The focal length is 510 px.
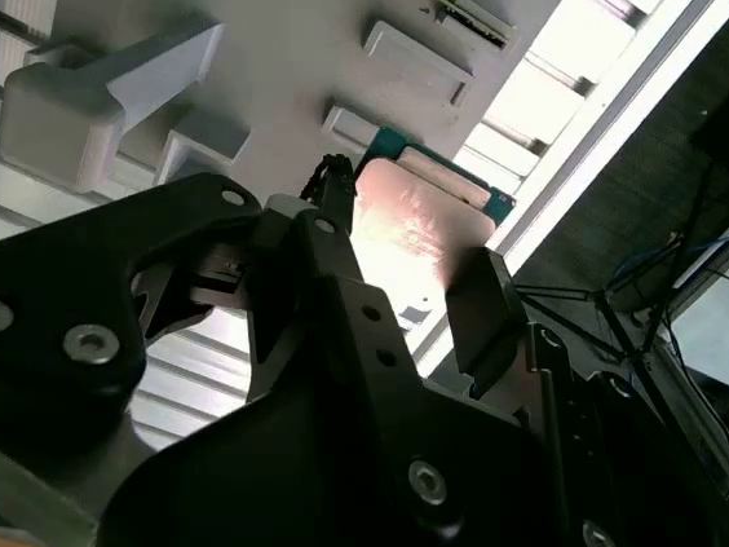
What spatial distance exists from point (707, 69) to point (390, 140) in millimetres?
1222

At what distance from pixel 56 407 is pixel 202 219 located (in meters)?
0.047

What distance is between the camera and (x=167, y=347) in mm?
390

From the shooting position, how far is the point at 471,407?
90mm

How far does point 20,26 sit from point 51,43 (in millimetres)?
22

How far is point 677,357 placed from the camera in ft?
3.351

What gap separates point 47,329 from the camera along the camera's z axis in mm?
66

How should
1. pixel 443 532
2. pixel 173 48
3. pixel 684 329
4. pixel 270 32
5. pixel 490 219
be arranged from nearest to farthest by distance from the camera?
pixel 443 532 < pixel 490 219 < pixel 173 48 < pixel 270 32 < pixel 684 329

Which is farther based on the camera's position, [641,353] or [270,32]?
[641,353]

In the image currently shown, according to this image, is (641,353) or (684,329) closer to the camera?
(641,353)

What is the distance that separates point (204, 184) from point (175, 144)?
0.162 metres

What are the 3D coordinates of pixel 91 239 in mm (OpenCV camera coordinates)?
(-44, -5, 82)

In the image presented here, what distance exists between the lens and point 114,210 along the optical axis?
91mm

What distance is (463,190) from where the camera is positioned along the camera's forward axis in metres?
0.144

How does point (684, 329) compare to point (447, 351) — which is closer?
point (447, 351)

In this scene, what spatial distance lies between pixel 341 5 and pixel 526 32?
0.094 meters

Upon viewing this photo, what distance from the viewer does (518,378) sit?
0.110 meters

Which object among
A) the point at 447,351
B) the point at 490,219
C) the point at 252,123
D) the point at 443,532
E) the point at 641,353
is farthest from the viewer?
the point at 641,353

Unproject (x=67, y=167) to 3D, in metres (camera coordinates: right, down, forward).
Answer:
(-0.088, -0.032, 0.153)

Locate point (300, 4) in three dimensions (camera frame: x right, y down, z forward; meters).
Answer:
(-0.032, -0.133, 0.250)

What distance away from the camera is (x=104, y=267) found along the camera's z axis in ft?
0.259

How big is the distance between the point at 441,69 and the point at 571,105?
0.081 meters

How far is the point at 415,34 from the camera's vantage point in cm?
25.5
